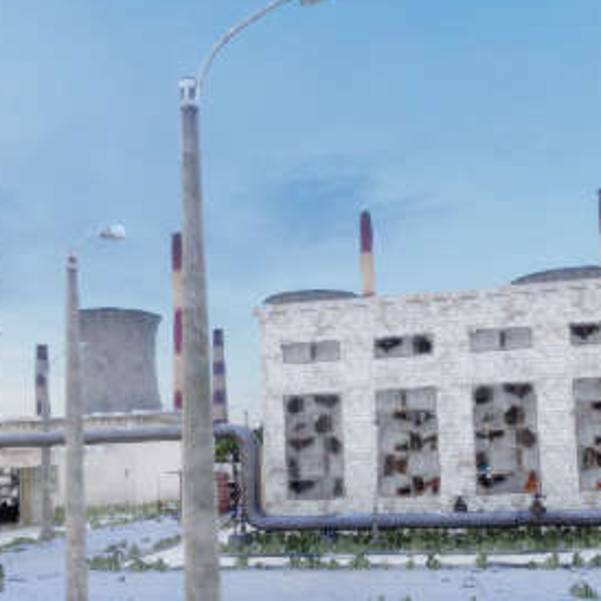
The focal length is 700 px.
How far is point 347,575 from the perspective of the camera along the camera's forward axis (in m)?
21.1

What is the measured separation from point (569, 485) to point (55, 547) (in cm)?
2413

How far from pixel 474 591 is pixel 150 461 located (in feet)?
154

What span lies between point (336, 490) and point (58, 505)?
82.1 feet

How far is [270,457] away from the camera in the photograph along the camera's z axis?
3364 centimetres

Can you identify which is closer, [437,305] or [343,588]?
[343,588]

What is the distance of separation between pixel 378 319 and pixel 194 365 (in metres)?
25.2

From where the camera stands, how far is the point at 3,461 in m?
43.2

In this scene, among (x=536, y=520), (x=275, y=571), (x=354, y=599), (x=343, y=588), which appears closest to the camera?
(x=354, y=599)

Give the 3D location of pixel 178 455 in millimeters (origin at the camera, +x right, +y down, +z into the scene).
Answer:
(-11760, 15474, 66874)

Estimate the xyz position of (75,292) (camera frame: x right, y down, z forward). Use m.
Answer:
(-5.42, -0.01, 17.41)

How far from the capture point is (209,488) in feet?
29.3

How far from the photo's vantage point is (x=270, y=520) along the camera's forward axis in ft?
93.9

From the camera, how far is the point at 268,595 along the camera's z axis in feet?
60.4

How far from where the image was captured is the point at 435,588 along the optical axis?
18335 millimetres

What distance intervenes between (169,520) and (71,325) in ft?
103

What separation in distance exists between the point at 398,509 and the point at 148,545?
1189 cm

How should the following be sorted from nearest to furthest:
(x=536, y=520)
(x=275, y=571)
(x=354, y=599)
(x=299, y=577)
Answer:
1. (x=354, y=599)
2. (x=299, y=577)
3. (x=275, y=571)
4. (x=536, y=520)

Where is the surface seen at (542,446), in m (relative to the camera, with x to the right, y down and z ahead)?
(11.06, 6.82, 30.97)

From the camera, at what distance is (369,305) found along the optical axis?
3421 cm

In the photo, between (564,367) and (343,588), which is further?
(564,367)

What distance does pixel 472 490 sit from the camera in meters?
31.2

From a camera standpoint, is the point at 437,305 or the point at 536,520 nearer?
the point at 536,520
